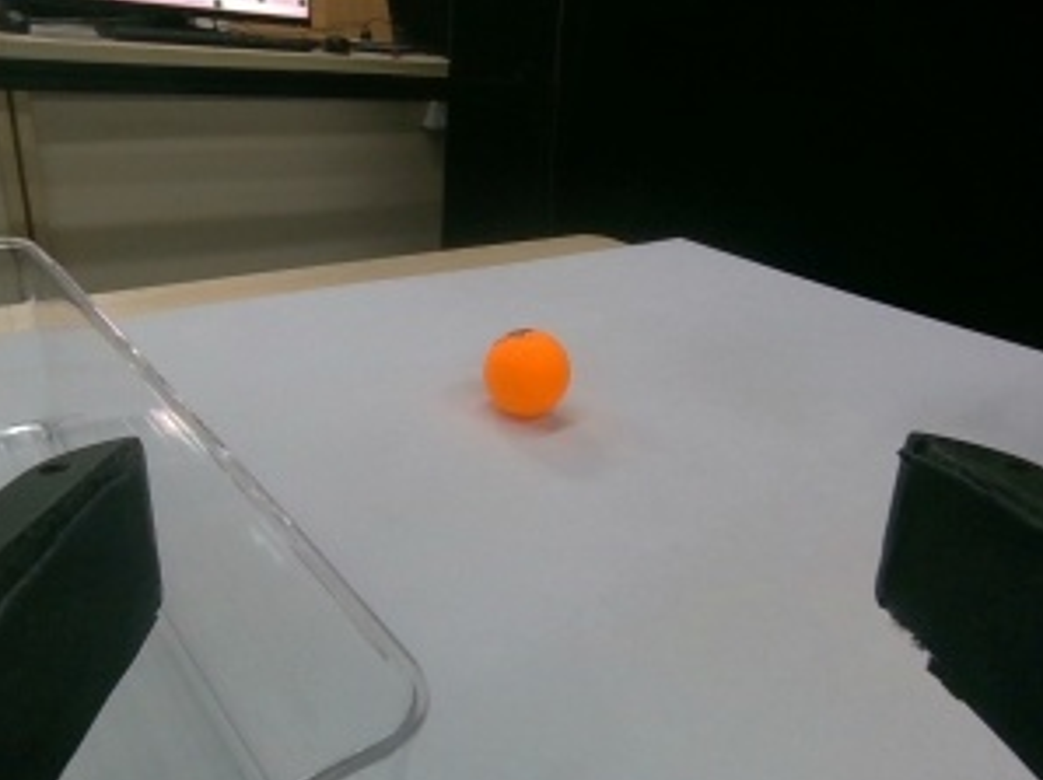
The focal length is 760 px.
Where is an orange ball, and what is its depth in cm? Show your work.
Location: (526, 372)
Opposite edges: (526, 330), (526, 417)
Size in the image = 417 - 330 = 87 px
Actual size ≈ 3.9 cm
Depth = focal length × actual size / size in the image = 760 × 3.9 / 87 = 34.1 cm
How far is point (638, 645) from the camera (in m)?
0.230
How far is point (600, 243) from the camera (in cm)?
75.2
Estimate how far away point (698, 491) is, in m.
0.313
